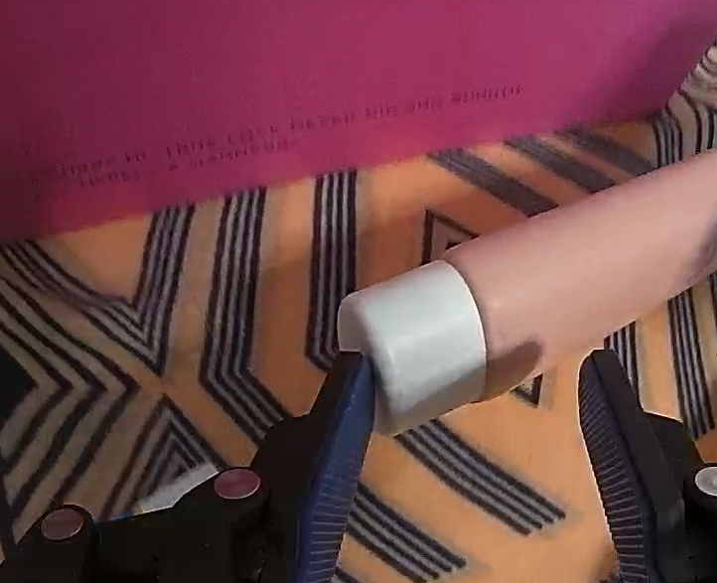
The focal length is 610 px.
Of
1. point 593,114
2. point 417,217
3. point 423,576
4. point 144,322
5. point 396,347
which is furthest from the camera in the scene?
point 593,114

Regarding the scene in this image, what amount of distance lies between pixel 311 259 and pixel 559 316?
8.4 centimetres

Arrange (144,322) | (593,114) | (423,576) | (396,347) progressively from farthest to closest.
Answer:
(593,114), (144,322), (423,576), (396,347)

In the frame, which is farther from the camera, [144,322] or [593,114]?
[593,114]

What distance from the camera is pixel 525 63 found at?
0.597ft

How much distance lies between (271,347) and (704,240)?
0.124 meters

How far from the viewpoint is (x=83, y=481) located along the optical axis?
0.147 metres

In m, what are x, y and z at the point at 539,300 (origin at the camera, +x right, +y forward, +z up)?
(0.039, 0.128, -0.002)

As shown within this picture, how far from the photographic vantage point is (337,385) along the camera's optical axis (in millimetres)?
106

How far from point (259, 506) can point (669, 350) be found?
161 millimetres

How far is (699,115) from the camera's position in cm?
24.0

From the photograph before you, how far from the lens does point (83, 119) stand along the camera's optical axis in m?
0.143

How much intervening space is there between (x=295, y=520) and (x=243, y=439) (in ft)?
0.284

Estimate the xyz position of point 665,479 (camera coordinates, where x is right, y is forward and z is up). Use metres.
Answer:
(0.041, 0.074, -0.027)

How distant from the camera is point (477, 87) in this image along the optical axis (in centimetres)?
18.6

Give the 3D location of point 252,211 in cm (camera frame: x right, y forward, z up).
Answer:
(-3.5, 19.5, 2.5)

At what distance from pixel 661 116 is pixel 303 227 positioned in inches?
6.69

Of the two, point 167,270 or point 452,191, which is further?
point 452,191

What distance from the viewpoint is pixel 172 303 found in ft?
0.575

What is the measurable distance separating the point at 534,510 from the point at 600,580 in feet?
0.094

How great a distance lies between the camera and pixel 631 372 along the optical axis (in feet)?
0.595

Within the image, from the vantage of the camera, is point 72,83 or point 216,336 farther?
point 216,336

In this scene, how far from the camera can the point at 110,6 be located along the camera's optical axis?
0.377 feet
